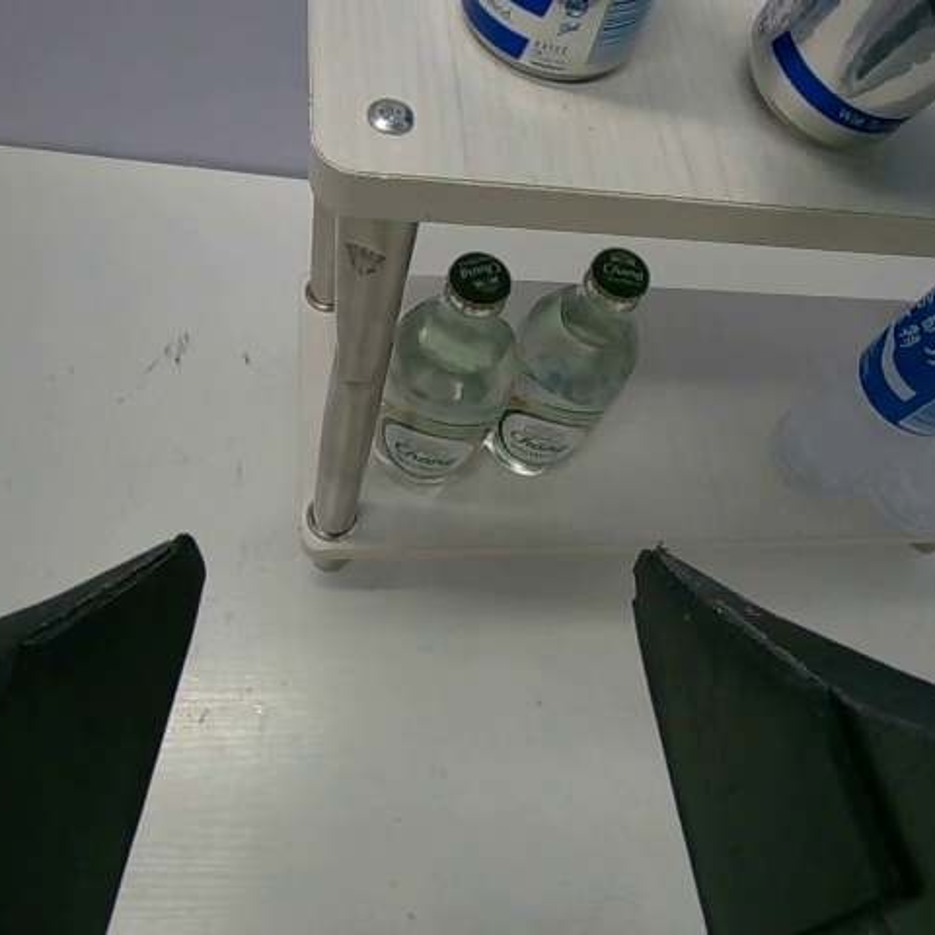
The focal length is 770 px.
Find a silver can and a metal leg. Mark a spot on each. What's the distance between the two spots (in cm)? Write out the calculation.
Silver can: pixel (561, 39), depth: about 19.7 cm
Metal leg: pixel (373, 248), depth: about 22.1 cm
Difference in the image plane: about 7.0 cm
Depth difference = 22.1 - 19.7 = 2.4 cm
Straight-line distance = sqrt(difference in the image plane^2 + depth difference^2) = sqrt(7.0^2 + 2.4^2) = 7.4 cm
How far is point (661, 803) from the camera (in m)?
0.47
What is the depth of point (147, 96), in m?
0.55
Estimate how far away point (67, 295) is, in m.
0.54
